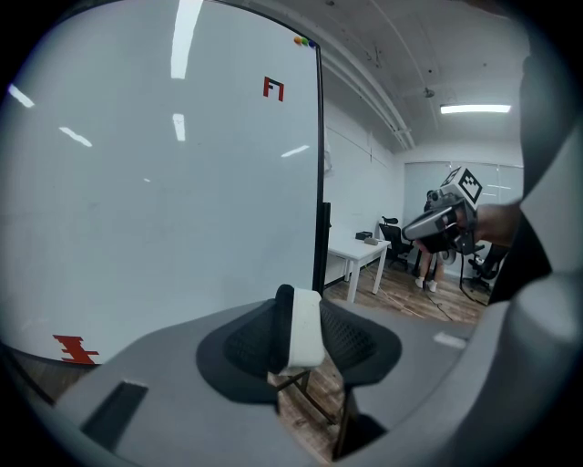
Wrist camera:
Point <291, 120> has a depth from the camera of 25.1 cm.
The distance from the camera to point <298, 176> is 28.7 cm.
In this photo, of point <412, 251> and point <316, 115>, the one closer to the camera is point <316, 115>.
In the depth comparison of point <251, 312> and point <314, 295>, the closer one is point <251, 312>.
Measured from the camera, point <392, 231> is 226.9 cm away.
Straight-line distance, point <314, 295> to point <251, 312>: 5.2 cm.
